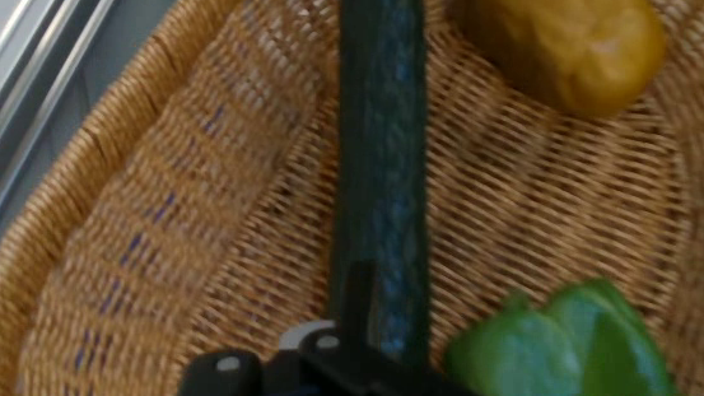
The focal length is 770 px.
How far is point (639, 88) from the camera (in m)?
0.314
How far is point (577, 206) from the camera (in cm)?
32.9
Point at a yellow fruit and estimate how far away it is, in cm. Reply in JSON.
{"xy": [555, 12], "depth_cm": 30.7}
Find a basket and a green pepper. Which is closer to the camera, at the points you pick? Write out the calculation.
Basket: at (169, 241), depth ≈ 31.5 cm
Green pepper: at (581, 349), depth ≈ 24.2 cm
Comparison: 24.2 < 31.5
Closer: green pepper
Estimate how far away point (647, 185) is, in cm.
33.2
